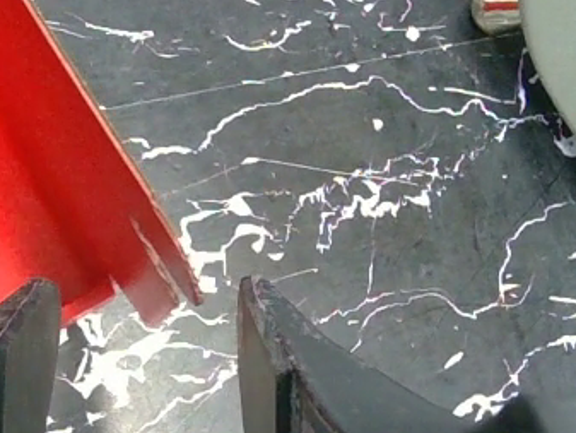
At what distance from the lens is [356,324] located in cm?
30.1

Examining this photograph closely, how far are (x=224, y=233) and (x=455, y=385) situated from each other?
0.369 ft

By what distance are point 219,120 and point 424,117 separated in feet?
0.307

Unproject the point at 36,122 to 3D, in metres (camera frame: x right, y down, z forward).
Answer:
(-0.073, -0.027, 0.206)

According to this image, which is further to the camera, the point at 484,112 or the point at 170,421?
the point at 484,112

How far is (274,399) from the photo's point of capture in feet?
0.313

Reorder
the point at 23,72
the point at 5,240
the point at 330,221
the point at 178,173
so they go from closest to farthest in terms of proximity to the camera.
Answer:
the point at 23,72
the point at 5,240
the point at 178,173
the point at 330,221

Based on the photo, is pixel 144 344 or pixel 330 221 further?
pixel 330 221

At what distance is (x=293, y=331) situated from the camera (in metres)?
0.111

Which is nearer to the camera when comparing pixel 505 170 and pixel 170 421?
pixel 170 421

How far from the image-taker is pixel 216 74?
30.1 centimetres

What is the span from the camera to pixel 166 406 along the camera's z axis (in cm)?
26.6

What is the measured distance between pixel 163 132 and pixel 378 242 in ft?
0.324

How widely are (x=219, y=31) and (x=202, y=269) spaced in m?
0.100

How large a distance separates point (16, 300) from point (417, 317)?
21.4 centimetres

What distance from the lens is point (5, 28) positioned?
0.587ft

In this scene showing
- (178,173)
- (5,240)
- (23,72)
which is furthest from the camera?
(178,173)

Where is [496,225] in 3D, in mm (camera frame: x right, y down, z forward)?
(88, 3, 336)

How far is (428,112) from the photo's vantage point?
335 mm

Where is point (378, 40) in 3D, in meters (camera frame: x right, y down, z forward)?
(0.038, -0.078, 0.333)

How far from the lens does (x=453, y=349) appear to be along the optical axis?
31.5 centimetres

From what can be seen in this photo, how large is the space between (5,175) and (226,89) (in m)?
0.096

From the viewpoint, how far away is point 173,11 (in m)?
0.300
